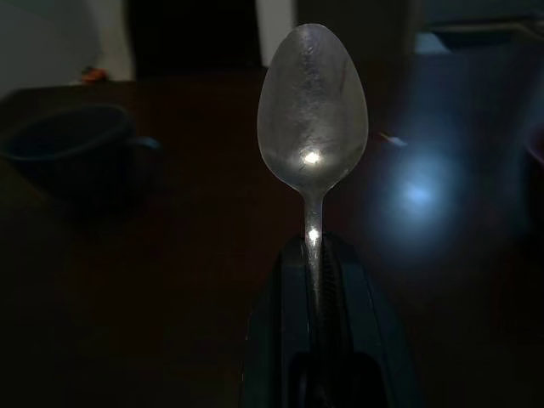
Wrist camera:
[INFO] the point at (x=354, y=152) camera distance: 127 mm
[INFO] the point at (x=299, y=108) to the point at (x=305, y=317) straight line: 76 mm
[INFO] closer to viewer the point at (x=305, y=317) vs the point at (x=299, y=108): The point at (x=305, y=317)
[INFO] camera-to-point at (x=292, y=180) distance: 128 mm
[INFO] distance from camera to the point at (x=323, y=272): 95 mm
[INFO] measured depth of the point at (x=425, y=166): 306 mm
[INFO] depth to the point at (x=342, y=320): 73 mm
